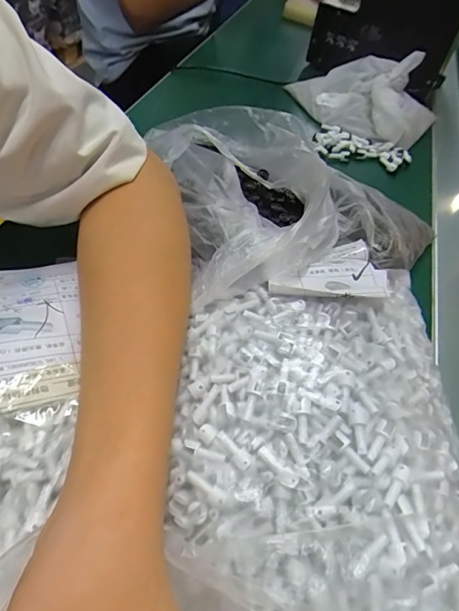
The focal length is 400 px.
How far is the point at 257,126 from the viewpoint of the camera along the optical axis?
0.343 m

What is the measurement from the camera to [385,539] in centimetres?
18.4

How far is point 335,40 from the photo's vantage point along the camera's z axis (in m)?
0.593

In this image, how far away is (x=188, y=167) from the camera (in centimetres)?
34.2

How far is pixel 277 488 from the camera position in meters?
0.194

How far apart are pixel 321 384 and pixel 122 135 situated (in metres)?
0.194

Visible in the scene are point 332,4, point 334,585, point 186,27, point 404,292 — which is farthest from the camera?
point 186,27

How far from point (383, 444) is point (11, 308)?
227 mm

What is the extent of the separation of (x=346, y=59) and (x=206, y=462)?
60.8cm

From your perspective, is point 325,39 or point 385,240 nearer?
point 385,240

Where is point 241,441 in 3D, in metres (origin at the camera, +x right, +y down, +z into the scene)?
(0.007, 0.071, 0.209)

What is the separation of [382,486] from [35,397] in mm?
185

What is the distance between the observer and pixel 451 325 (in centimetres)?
181.5

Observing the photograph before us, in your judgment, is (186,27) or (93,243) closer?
(93,243)

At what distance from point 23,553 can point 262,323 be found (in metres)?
0.164

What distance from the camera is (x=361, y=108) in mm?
499

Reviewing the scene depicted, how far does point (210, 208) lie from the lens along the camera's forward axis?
0.310 metres

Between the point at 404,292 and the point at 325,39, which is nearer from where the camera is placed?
the point at 404,292

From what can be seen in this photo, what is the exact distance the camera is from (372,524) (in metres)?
0.186

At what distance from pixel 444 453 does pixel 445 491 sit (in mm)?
21

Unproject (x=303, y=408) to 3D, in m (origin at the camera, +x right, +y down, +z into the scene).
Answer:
(0.039, 0.054, 0.209)

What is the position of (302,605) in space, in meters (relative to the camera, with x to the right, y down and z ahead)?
(0.030, 0.123, 0.164)

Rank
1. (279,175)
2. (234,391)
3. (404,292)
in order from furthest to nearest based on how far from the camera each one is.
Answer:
(279,175)
(404,292)
(234,391)
